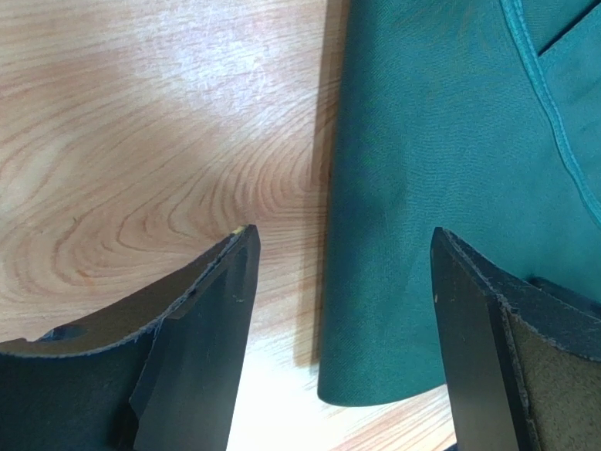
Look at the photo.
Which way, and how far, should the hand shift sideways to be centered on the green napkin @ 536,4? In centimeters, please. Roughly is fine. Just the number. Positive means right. 7
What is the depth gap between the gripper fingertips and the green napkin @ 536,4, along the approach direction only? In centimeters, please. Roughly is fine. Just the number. 10
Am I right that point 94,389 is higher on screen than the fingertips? no
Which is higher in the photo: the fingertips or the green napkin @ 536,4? the green napkin @ 536,4
